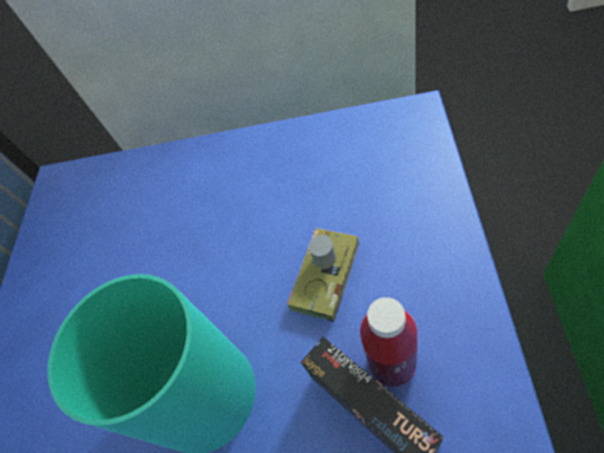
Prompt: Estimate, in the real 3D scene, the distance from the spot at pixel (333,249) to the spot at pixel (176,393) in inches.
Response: 9.5 inches

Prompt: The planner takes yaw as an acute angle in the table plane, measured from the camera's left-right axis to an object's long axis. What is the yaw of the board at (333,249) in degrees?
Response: 71 deg

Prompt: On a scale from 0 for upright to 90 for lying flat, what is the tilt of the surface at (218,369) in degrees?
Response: 0 deg

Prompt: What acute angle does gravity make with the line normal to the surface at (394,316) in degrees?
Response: 0 deg

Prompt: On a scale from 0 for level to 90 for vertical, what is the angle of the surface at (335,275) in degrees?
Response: 0 deg

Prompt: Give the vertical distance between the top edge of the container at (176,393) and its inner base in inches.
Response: 6.8 inches

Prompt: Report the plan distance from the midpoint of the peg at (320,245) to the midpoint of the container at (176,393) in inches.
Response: 8.0 inches

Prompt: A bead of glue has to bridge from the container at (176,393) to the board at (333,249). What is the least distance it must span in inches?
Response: 2.9 inches

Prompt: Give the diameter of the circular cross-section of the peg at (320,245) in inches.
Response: 1.1 inches

